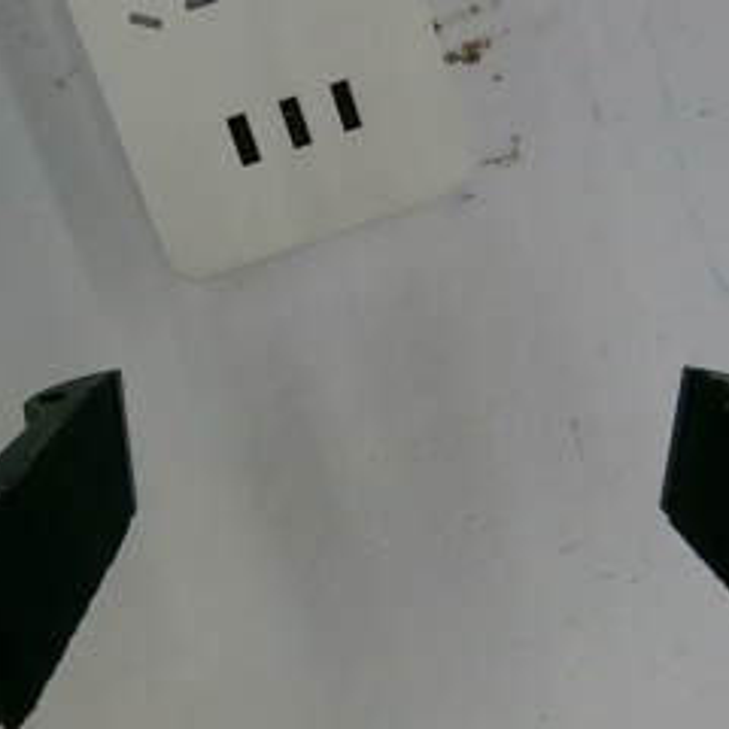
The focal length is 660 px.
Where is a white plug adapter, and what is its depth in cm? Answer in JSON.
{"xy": [280, 101], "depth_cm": 16.6}
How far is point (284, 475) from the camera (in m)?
0.207
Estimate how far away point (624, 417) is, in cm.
22.4
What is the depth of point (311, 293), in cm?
20.2
